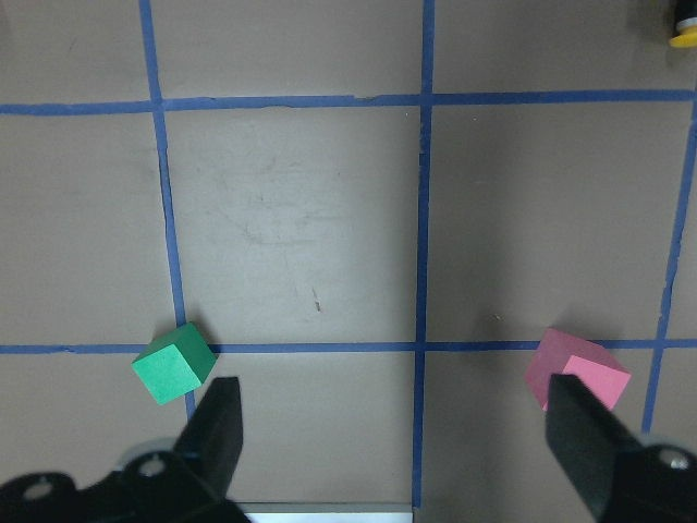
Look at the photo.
further back: point (x=672, y=437) or point (x=482, y=171):
point (x=672, y=437)
farther target (point (x=545, y=458), point (x=218, y=422)):
point (x=545, y=458)
point (x=112, y=126) depth estimate (m):
0.456
point (x=482, y=171) ↔ point (x=292, y=326) distance (m):
0.235
point (x=292, y=326) z-depth (m):
0.507
point (x=320, y=300) camera range (m):
0.499
